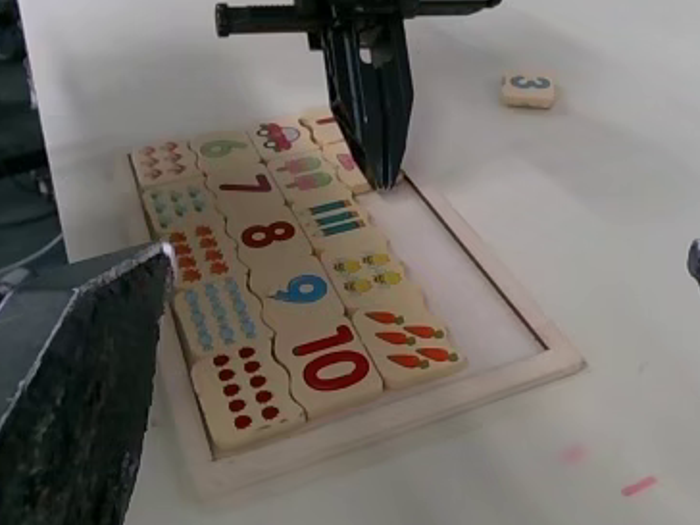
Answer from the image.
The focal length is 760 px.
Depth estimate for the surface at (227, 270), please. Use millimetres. 281 mm
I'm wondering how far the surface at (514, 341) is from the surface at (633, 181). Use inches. 5 in
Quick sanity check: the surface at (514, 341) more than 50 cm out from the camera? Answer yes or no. no
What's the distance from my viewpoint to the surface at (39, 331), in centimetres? 7 cm
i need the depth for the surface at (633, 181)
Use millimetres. 327 mm
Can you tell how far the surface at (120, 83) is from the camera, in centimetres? 41 cm
